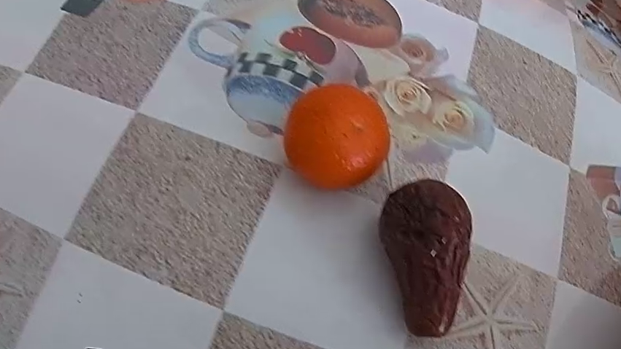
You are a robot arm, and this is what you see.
The dark wrinkled fruit at pixel (425,223): how wide? Tell me briefly.
Answer: Maybe 28 mm.
What is the real-world size of the dark wrinkled fruit at pixel (425,223) at its longest? Tell me briefly.
Answer: It comes to about 54 mm.
The dark wrinkled fruit at pixel (425,223) is how far from the camera? Tell me briefly.
Answer: The dark wrinkled fruit at pixel (425,223) sits about 146 mm away.
